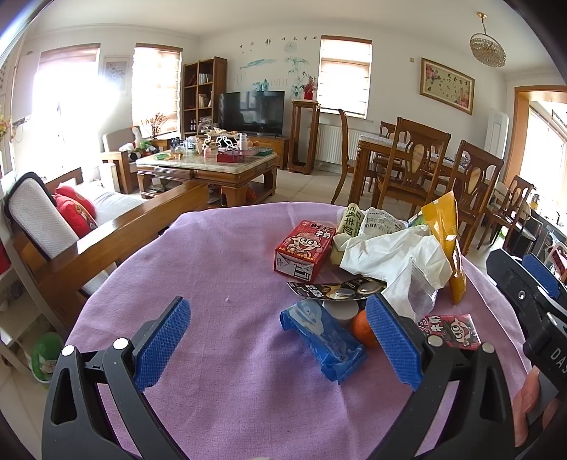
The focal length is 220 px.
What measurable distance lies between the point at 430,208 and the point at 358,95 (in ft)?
11.556

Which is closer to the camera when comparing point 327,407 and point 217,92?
point 327,407

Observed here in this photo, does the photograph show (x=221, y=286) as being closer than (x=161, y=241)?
Yes

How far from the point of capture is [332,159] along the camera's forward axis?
127.55 inches

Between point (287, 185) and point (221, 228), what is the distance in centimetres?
244.6

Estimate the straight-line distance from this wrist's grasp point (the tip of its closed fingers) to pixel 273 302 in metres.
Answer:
0.098

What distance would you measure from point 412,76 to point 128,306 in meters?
3.919

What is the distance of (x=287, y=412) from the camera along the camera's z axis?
0.410 feet

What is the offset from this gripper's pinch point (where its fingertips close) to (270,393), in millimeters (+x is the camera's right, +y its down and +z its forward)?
(-6, 88, 8)

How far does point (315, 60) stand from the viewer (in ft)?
8.664

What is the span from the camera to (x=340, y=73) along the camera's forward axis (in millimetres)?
2669

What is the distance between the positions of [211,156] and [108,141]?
6.444ft

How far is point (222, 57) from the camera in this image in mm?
3016

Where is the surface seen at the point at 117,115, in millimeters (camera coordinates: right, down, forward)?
(-2446, -1839, 2246)

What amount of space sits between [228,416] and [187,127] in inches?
179.83

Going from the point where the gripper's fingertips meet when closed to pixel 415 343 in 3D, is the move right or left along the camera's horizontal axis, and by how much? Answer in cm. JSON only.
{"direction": "right", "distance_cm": 5.1}

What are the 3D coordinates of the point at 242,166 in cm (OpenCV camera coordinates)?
(-28.1, -54.3, 161.7)

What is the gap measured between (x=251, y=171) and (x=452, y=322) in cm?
177.4

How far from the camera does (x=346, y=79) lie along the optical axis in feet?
8.840

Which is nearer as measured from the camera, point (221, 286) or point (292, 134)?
point (221, 286)

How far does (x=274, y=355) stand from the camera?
0.169 meters

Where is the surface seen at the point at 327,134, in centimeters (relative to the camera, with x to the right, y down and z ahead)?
(76.4, -159.2, 309.2)

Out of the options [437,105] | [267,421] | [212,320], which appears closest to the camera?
[267,421]

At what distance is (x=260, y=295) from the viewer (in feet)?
0.748

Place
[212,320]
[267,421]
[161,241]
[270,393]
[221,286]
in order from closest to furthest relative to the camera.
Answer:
1. [267,421]
2. [270,393]
3. [212,320]
4. [221,286]
5. [161,241]

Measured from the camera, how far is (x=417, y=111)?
8.065 feet

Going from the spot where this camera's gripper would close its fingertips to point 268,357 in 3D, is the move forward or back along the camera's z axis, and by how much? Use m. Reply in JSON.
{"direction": "forward", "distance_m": 0.037}
